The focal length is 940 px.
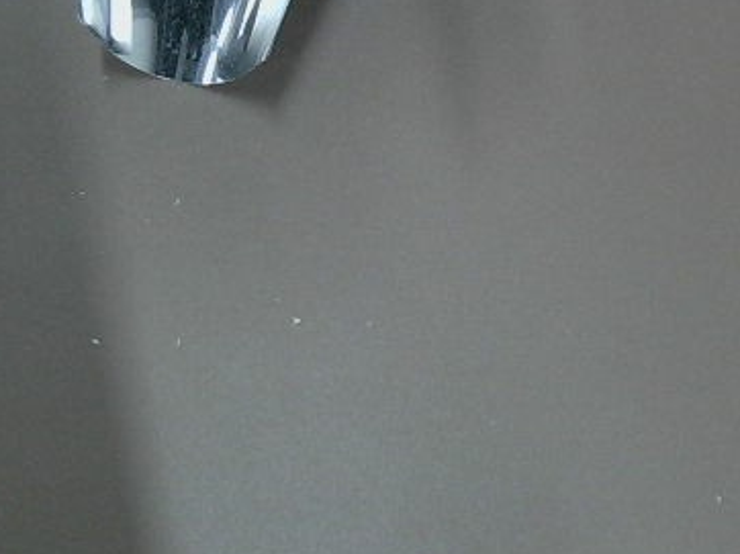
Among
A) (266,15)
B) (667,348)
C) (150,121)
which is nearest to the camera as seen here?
(266,15)

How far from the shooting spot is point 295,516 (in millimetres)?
375

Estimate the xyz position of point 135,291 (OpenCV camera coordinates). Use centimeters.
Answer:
(-8.9, 0.5, 36.0)

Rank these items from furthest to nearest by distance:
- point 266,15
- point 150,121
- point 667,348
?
point 667,348
point 150,121
point 266,15

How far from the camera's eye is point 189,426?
368mm

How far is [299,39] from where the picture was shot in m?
0.353

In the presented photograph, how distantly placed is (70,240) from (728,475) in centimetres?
27.4

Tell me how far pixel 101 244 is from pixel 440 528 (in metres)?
0.172

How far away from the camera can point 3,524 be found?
36.7 centimetres

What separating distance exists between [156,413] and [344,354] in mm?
76

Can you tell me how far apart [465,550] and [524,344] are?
3.35 inches

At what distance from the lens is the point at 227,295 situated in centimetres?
36.3

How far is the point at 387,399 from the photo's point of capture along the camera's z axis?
0.372m

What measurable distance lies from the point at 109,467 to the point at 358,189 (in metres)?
0.144

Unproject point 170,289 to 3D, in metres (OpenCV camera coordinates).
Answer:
(-0.076, 0.005, 0.361)

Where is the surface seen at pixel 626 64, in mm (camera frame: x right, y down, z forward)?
(99, -82, 363)

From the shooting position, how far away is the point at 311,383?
369 millimetres

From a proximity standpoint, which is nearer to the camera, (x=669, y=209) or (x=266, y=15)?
(x=266, y=15)

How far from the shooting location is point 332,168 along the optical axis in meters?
0.360

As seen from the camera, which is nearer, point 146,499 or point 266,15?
point 266,15

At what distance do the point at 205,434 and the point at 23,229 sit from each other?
0.104 meters

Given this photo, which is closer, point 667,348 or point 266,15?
point 266,15

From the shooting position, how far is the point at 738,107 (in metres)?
0.368
